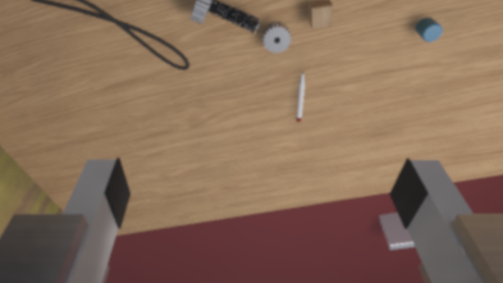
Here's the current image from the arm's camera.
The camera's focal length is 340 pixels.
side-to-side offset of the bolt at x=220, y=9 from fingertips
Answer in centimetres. Maybe 2.6 cm to the left.
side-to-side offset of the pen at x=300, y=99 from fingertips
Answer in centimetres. Maybe 8.4 cm to the right.
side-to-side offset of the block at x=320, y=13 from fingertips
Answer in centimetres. Maybe 8.9 cm to the right.
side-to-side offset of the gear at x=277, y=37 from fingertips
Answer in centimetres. Maybe 4.5 cm to the right.
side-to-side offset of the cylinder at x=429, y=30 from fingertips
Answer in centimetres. Maybe 22.1 cm to the right.
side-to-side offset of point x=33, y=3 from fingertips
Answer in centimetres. Maybe 25.8 cm to the left.
